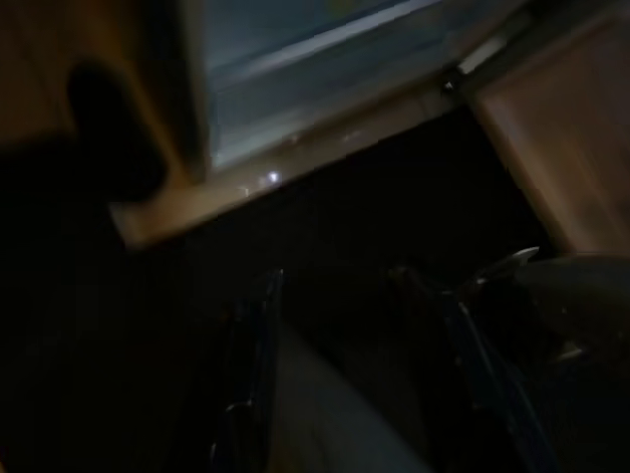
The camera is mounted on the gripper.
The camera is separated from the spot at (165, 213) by 637 millimetres.
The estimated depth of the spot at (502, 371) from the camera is 71 millimetres.
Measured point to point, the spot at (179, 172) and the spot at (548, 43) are 555 millimetres apart.
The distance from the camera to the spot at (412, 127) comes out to 734 millimetres.
